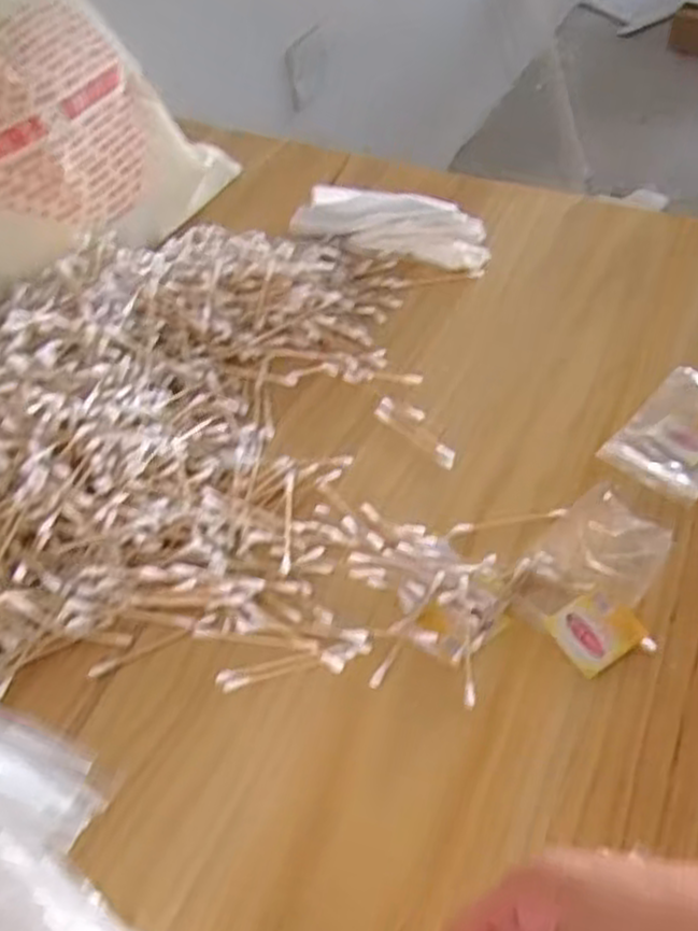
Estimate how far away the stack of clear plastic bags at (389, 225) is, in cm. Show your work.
Edges: (297, 208), (490, 255)
Actual span ~ 16.8 cm
Apparent span = sqrt((490 - 297)**2 + (255 - 208)**2) = 199 px
Focal length ~ 840 px
Depth = focal length * actual span / apparent span = 840 * 16.8 / 199 = 70.9 cm
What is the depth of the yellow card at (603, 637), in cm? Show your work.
Edges: (561, 652), (632, 609)
Actual span ~ 4.6 cm
Apparent span = sqrt((632 - 561)**2 + (652 - 609)**2) = 83 px
Depth = focal length * actual span / apparent span = 840 * 4.6 / 83 = 46.6 cm
